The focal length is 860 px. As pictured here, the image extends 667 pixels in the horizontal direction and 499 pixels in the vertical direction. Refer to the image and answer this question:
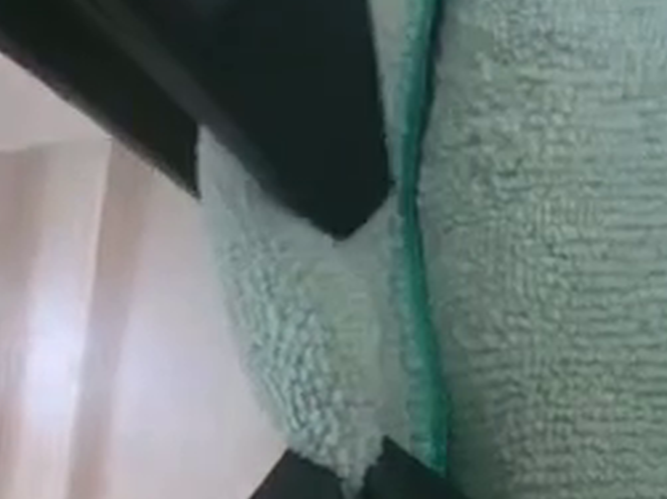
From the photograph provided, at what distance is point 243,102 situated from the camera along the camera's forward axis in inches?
3.63

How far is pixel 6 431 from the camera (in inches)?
6.86

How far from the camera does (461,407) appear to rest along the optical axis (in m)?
0.119

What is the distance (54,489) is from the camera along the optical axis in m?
0.165

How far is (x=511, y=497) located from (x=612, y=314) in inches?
1.08

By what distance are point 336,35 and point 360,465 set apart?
47mm

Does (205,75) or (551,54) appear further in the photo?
(551,54)

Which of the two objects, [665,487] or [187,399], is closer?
[665,487]

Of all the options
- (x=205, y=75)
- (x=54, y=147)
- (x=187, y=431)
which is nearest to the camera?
(x=205, y=75)

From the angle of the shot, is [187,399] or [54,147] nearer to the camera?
[187,399]

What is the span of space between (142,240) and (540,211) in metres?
0.080

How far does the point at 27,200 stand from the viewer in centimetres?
18.6

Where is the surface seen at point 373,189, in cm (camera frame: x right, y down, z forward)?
(0.4, -0.7, 10.8)

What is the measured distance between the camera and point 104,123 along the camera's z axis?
0.400ft

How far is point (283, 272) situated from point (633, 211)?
0.156ft

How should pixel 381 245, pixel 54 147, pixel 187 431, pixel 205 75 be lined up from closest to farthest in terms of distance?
pixel 205 75, pixel 381 245, pixel 187 431, pixel 54 147

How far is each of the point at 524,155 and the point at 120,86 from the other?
0.188 ft

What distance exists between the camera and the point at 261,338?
108mm

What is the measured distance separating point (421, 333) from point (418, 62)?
0.131ft

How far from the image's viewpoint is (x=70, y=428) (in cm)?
16.6

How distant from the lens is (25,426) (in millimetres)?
172

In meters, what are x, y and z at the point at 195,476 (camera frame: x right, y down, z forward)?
(-0.025, 0.041, 0.150)

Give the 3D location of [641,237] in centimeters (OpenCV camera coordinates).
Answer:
(4.0, -0.1, 11.8)
